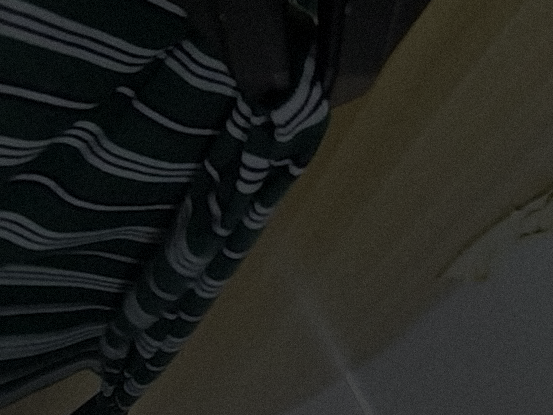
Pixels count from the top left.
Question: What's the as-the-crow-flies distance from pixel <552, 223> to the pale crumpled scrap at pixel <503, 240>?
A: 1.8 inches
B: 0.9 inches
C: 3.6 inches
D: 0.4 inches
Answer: C

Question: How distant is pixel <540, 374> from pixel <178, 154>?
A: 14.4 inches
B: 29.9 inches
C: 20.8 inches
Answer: B

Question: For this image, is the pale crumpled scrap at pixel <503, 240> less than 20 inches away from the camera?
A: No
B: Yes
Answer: A

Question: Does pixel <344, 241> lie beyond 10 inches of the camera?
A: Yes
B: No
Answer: A

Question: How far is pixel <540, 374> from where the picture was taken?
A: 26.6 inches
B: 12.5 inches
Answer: A

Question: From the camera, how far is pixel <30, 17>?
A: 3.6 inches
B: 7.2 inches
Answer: A

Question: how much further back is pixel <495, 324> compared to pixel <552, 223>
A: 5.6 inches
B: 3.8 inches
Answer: B

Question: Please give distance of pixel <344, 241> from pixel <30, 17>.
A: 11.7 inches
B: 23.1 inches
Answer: A

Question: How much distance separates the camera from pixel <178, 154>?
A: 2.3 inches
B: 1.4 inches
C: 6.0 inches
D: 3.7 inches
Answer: C

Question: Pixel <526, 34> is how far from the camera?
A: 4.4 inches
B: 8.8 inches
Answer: B

